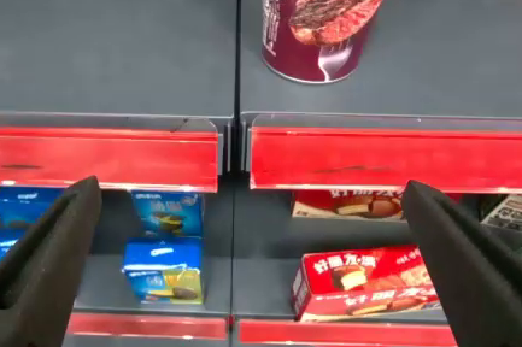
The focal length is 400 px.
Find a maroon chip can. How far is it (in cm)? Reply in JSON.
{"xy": [317, 17], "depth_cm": 22.1}
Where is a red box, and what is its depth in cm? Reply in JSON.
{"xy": [352, 283], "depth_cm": 49.6}
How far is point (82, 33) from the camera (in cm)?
28.9
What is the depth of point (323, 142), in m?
0.239
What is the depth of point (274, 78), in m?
0.259
